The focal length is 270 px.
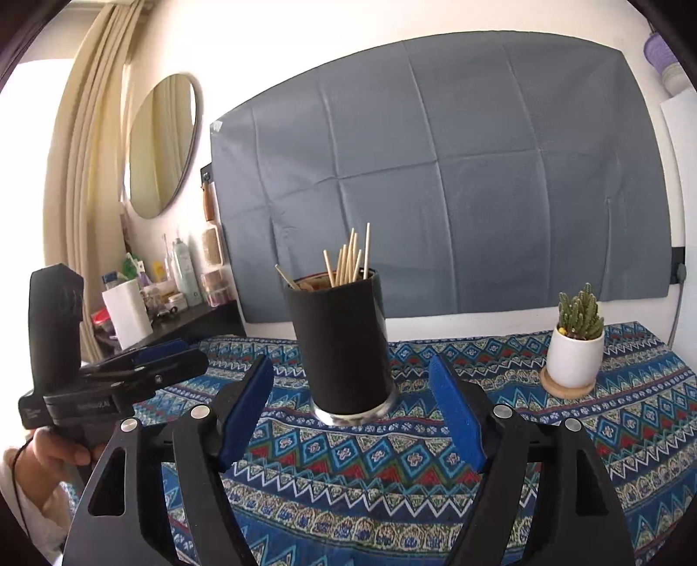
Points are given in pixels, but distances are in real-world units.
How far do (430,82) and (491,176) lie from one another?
0.225m

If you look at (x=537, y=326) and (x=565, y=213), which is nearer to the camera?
(x=565, y=213)

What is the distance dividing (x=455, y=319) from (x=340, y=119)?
48.7 centimetres

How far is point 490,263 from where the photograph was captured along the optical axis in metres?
0.459

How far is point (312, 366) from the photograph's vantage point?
29.4 centimetres

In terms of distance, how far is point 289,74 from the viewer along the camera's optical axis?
490 millimetres

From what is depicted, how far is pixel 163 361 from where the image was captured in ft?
0.452

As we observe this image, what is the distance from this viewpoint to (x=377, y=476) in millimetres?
202

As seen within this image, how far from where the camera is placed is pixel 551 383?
0.795 feet

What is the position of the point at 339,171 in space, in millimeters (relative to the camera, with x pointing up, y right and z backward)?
(247, -18, -521)

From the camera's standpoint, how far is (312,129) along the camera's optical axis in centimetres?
51.5

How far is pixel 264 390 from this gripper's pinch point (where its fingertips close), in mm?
46

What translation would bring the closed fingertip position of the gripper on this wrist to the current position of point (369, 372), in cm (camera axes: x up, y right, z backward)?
(-5.4, 2.2, -15.4)

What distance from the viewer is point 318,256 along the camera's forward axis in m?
0.596

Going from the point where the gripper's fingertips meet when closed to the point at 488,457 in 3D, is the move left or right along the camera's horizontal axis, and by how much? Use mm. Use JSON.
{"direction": "right", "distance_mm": 37}

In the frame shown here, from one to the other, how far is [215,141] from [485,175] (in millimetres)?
708

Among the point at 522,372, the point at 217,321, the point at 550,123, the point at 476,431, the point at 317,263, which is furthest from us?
the point at 217,321

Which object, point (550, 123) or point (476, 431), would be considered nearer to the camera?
point (476, 431)

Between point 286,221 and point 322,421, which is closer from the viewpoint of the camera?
point 322,421

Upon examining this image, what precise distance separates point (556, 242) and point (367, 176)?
401mm

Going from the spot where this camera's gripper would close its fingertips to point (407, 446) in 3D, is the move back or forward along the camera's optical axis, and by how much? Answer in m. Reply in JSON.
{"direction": "forward", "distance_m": 0.104}

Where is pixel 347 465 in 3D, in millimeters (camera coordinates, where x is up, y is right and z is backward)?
(-172, 0, -223)

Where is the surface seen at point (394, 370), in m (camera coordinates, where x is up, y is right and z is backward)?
(-0.119, 0.068, -0.383)

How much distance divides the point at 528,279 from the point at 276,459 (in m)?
0.511

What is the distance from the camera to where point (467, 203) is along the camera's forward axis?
445 mm

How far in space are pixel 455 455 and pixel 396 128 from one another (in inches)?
21.09

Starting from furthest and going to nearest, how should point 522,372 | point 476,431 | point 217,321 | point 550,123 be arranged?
point 217,321, point 550,123, point 522,372, point 476,431
